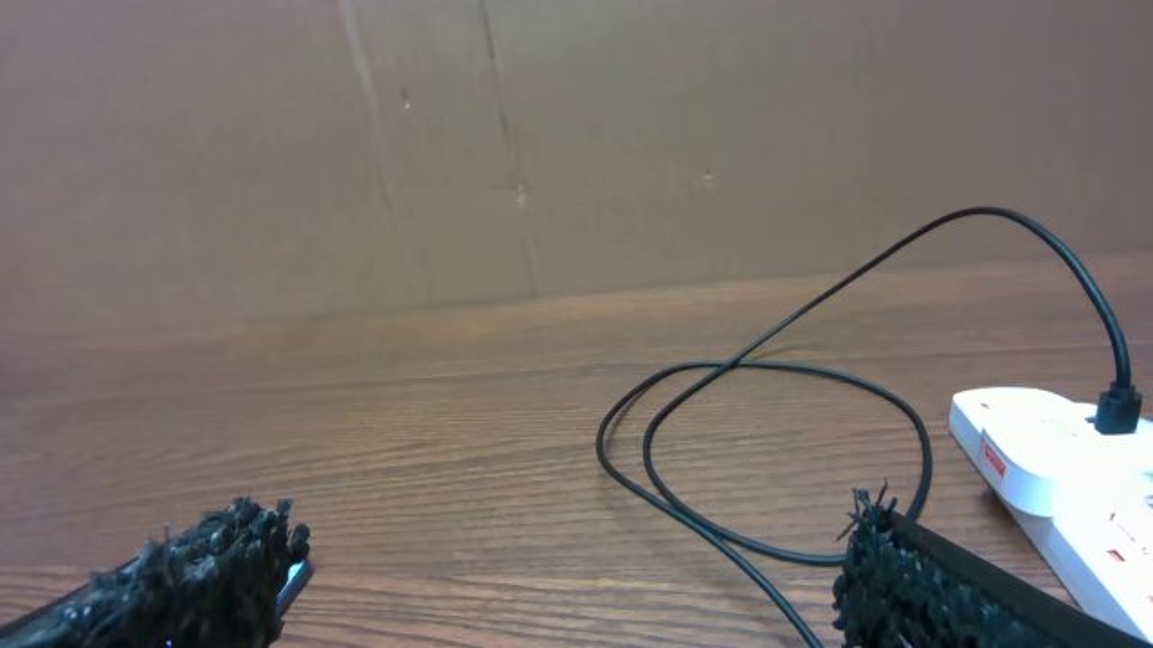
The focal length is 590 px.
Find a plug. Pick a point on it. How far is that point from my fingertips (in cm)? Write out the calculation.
Where the fingertips would meet: at (570, 535), depth ≈ 9.5 cm
Plug: at (1119, 405), depth ≈ 25.7 cm
Forward = object depth - fingertip depth = 25.7 - 9.5 = 16.2 cm
Right of the fingertips ≈ 24.3 cm
Down from the fingertips ≈ 0.3 cm
Total distance = sqrt(forward^2 + right^2 + down^2) = sqrt(16.2^2 + 24.3^2 + 0.3^2) = 29.2 cm
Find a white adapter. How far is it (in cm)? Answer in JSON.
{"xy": [1067, 474], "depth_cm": 25.5}
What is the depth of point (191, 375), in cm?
61.9
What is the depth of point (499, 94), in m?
0.575
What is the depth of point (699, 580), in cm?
29.7
